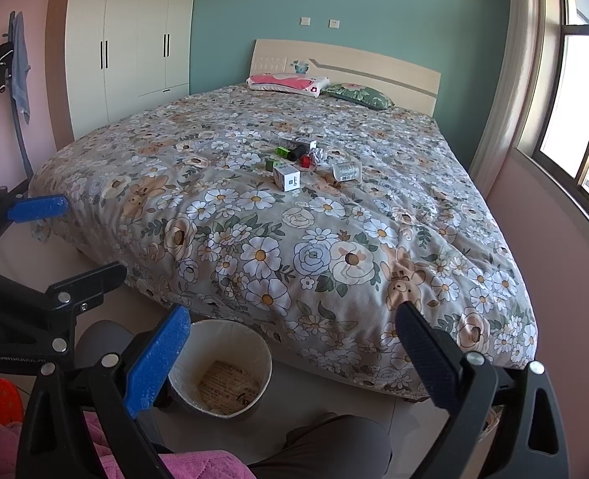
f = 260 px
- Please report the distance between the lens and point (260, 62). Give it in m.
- 2.063 meters
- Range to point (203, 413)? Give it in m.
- 0.412 meters
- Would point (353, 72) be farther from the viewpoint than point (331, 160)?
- yes
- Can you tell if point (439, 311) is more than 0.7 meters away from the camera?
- no
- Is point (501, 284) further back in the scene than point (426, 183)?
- no
